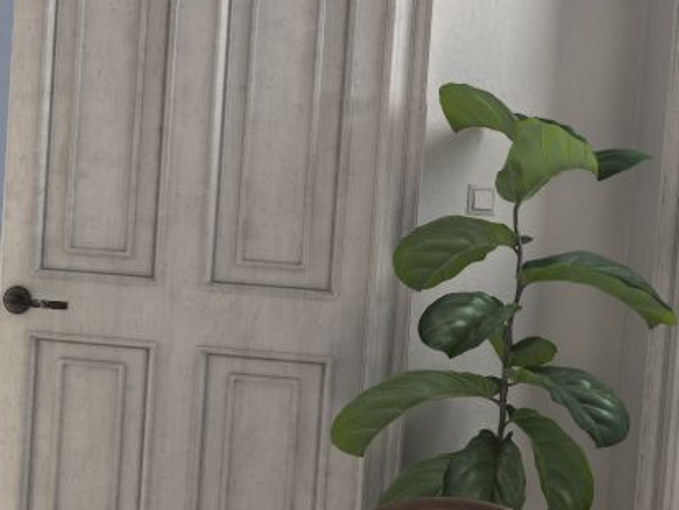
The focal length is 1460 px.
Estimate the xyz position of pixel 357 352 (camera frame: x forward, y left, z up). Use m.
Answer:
(3.89, -0.05, -0.26)

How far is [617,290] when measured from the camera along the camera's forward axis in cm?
356

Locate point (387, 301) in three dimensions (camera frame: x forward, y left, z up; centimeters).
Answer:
(388, -12, -12)

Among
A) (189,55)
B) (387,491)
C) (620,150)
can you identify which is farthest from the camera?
(189,55)

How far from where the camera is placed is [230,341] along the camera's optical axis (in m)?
3.94

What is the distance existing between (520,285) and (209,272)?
34.7 inches

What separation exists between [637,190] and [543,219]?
269 millimetres

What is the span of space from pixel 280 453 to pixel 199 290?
49cm

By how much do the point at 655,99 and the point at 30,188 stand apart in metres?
1.71

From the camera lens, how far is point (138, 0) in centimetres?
398

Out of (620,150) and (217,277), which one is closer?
(620,150)

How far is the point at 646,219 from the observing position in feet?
13.0

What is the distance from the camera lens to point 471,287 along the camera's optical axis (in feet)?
12.9

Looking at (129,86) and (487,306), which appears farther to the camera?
(129,86)

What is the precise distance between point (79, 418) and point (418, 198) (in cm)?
112

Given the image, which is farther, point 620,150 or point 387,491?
point 387,491

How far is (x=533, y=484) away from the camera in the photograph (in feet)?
13.2

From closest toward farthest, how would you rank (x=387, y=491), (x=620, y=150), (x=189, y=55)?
(x=620, y=150)
(x=387, y=491)
(x=189, y=55)

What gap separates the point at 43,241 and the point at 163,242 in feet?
1.16

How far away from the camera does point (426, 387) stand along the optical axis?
3.62 metres

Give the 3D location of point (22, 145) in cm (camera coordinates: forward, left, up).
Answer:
(401, 88, 30)

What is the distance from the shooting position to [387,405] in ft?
12.0

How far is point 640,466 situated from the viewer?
150 inches
